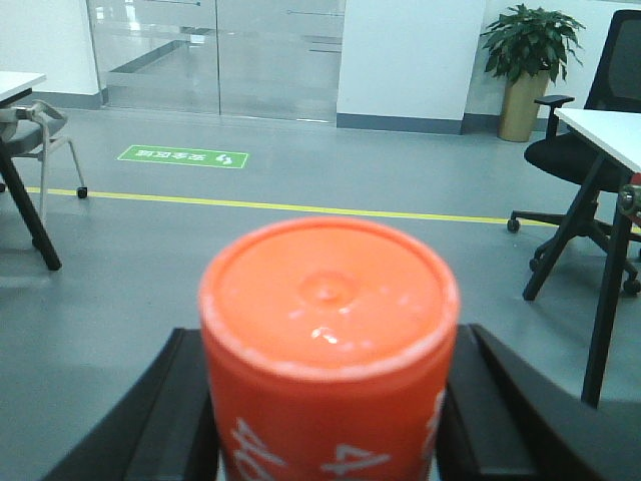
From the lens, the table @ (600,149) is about 1.41 metres away.
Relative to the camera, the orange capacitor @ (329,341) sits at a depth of 0.07 metres.
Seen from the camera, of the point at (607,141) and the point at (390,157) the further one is the point at (390,157).
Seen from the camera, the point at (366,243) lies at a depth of 0.09 metres.
